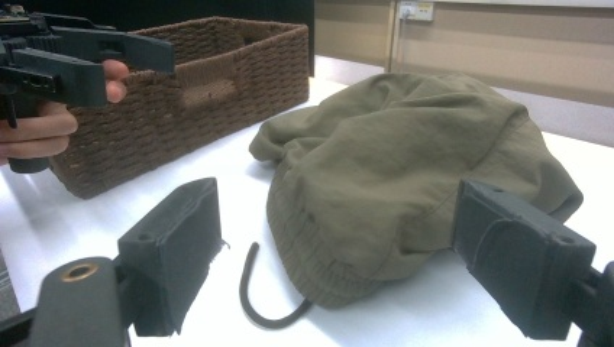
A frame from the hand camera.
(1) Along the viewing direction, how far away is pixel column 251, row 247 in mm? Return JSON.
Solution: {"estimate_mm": 275}
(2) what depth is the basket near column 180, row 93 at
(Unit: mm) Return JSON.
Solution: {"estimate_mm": 388}
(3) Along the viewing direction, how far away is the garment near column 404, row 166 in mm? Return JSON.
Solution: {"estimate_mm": 198}
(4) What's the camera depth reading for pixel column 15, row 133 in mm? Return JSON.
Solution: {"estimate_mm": 212}
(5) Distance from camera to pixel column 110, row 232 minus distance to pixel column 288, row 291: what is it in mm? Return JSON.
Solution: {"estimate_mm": 67}
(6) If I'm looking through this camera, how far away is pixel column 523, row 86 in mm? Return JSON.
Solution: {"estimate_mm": 1338}
